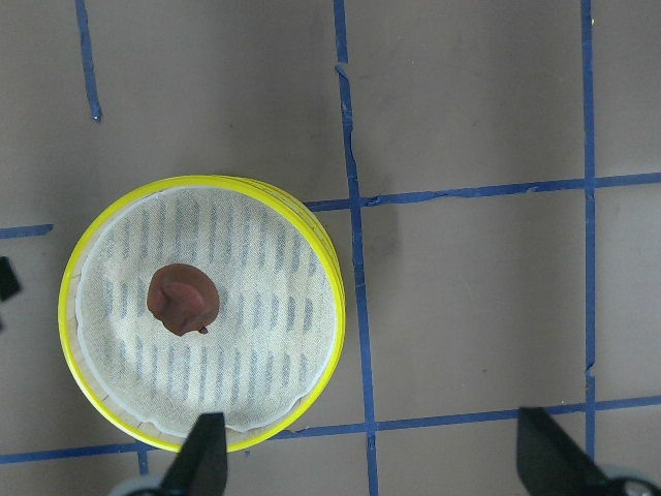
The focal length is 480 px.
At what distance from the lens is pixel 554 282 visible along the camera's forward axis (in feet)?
1.60

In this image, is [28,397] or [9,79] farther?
[28,397]

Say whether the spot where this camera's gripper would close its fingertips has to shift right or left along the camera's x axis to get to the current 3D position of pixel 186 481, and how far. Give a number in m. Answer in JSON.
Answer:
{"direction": "left", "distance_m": 0.045}

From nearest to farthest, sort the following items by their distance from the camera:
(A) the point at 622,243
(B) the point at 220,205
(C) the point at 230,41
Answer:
(B) the point at 220,205 → (C) the point at 230,41 → (A) the point at 622,243

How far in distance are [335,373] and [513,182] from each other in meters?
0.26

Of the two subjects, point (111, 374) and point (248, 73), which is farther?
point (248, 73)

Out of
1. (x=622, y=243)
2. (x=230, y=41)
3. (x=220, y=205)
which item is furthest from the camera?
(x=622, y=243)

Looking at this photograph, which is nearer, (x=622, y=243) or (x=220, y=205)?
(x=220, y=205)

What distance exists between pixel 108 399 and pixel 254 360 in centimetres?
11.8

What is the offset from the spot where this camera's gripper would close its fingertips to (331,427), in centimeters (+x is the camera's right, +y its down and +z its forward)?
(-1.3, 13.0, 34.3)

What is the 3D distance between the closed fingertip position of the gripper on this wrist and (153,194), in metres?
0.27

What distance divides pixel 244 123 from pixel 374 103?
125mm

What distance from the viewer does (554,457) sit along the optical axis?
0.12 m

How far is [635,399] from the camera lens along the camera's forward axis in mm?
505

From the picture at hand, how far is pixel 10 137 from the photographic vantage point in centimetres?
45.6

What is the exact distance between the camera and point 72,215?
46.8 cm

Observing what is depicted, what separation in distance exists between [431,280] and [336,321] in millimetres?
138

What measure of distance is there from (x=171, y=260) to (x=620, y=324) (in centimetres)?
44.5

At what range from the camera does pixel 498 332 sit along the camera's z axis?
1.615 feet

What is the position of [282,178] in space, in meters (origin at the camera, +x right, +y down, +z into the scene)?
(-0.049, -0.068, 0.466)

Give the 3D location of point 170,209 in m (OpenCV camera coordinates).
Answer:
(-0.130, -0.031, 0.386)

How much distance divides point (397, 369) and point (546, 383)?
0.519ft

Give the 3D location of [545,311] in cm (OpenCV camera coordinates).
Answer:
(21.8, 6.5, 49.0)

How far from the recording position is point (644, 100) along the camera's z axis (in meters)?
0.46

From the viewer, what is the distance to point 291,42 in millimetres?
449

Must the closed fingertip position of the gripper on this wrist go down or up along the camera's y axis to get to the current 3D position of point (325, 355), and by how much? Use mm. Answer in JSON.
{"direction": "down", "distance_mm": 30}

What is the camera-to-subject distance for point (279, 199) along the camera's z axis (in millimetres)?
363
